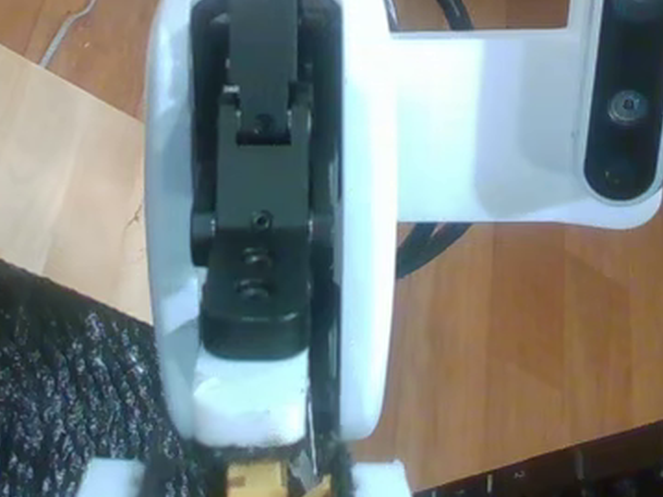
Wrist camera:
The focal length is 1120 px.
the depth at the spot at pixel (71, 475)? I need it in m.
Estimated at 0.52m.

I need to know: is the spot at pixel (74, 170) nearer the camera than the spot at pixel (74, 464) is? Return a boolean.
False

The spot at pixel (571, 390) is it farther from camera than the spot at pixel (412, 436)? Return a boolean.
True

